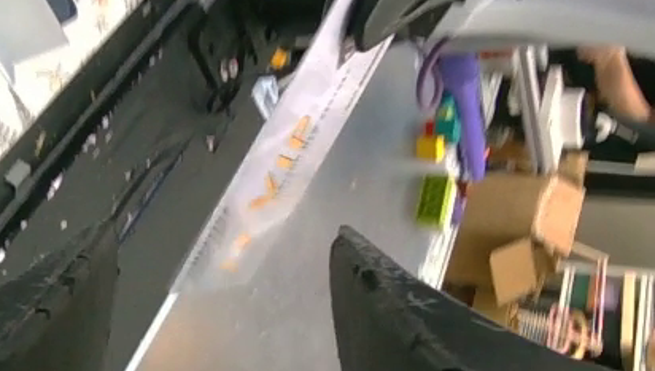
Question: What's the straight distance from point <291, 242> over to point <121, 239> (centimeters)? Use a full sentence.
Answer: The direct distance between point <291, 242> and point <121, 239> works out to 20.8 cm.

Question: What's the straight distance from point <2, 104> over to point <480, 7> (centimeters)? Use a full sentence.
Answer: The direct distance between point <2, 104> and point <480, 7> works out to 28.7 cm.

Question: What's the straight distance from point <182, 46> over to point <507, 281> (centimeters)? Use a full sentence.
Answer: The direct distance between point <182, 46> and point <507, 281> works out to 325.5 cm.

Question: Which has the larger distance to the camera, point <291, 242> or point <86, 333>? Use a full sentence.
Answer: Of the two, point <291, 242> and point <86, 333>, the farther is point <291, 242>.

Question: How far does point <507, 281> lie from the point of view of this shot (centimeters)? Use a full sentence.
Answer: In camera coordinates, point <507, 281> has a depth of 350.3 cm.

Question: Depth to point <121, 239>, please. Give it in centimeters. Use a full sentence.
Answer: As far as I can tell, point <121, 239> is 39.8 cm from the camera.

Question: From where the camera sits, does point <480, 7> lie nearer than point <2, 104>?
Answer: nope

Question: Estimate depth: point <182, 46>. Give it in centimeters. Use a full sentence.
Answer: The estimated depth of point <182, 46> from the camera is 44.0 cm.

